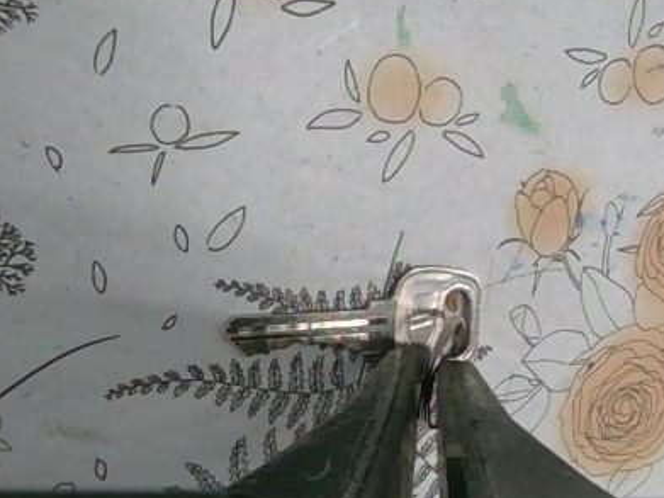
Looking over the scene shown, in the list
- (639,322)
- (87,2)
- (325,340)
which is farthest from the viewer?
(639,322)

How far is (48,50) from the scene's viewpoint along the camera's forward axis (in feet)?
0.41

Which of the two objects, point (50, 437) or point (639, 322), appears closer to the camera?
point (50, 437)

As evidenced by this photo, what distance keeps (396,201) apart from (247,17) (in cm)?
4.3

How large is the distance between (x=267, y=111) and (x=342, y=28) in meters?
0.02

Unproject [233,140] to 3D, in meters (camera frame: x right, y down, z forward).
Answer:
(-0.017, -0.019, 0.136)

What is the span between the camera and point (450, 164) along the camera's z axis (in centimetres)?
14.7

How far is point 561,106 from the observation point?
15.1cm

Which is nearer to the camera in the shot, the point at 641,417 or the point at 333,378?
the point at 333,378

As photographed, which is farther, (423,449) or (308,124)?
(423,449)

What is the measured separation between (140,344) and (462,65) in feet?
0.27

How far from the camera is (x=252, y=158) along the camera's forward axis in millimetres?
137

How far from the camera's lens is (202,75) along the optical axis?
0.13 m

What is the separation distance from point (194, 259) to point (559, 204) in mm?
78

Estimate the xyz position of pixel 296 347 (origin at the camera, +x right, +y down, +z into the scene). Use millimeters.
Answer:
(-7, 20, 147)

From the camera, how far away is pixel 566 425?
0.17 meters

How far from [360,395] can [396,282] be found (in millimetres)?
39

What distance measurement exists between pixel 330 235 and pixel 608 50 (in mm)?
72

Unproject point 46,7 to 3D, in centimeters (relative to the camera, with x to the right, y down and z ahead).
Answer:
(-4.4, -3.8, 12.4)

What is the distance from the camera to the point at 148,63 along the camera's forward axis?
0.13 m

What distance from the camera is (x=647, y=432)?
7.00 inches

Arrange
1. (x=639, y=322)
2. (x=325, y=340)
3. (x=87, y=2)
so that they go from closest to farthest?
1. (x=87, y=2)
2. (x=325, y=340)
3. (x=639, y=322)

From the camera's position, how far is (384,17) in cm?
13.8
